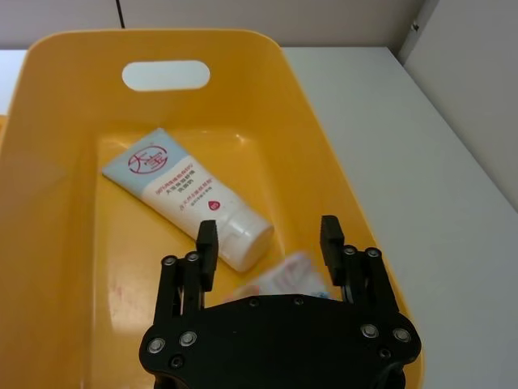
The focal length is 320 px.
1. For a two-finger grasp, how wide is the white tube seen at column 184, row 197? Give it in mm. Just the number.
54
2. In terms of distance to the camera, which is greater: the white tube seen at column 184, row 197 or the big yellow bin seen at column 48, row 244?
white tube
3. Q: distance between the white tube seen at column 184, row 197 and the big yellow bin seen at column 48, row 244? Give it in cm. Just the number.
10.2
